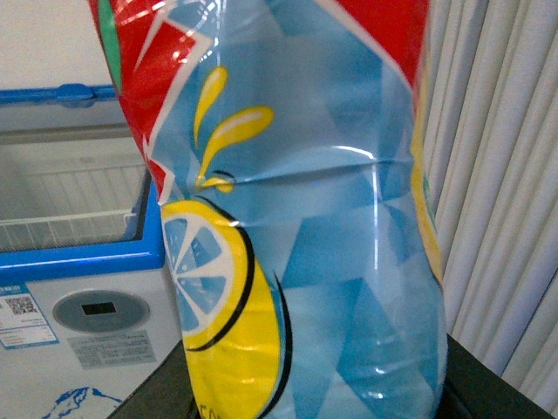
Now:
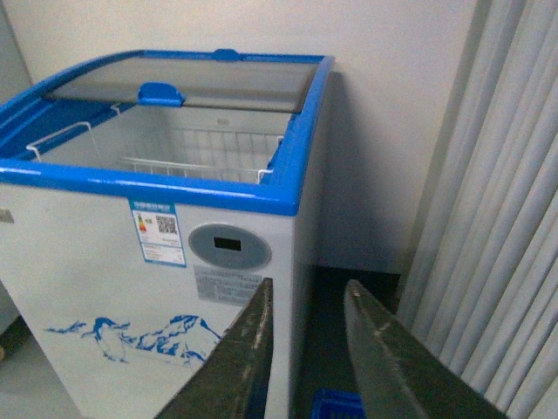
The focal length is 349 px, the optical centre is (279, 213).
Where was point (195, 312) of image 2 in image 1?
[83, 384]
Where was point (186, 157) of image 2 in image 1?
[52, 205]
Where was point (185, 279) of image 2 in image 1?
[61, 355]
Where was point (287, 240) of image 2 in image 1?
[161, 291]
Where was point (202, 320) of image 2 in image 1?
[94, 389]
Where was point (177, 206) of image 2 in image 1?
[29, 284]
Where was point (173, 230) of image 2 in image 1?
[32, 309]
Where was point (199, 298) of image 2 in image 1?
[83, 368]
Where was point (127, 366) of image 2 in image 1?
out of view
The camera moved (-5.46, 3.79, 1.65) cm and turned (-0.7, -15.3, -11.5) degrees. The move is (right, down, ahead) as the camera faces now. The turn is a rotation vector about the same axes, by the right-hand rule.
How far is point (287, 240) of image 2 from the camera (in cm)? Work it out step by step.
Same point in image 1: (161, 291)
Lens distortion: small
Without the rotation = (161, 291) rotated by (0.7, 15.3, 11.5) degrees = (246, 268)
Parallax in x = 246 − 287 = -41 px
Pixels from centre = 246 − 279 = -33 px
Depth = (focal length × move right − pixels from centre × move ahead) / parallax = (349 × (-5.46) − (-33) × 1.65) / (-41) = (-1905.54 − (-54.45)) / (-41) = -1851.09 / (-41) = 45.1 cm
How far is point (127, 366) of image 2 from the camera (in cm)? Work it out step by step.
Same point in image 1: out of view, so can't triangulate
Depth ≈ 71.9 cm
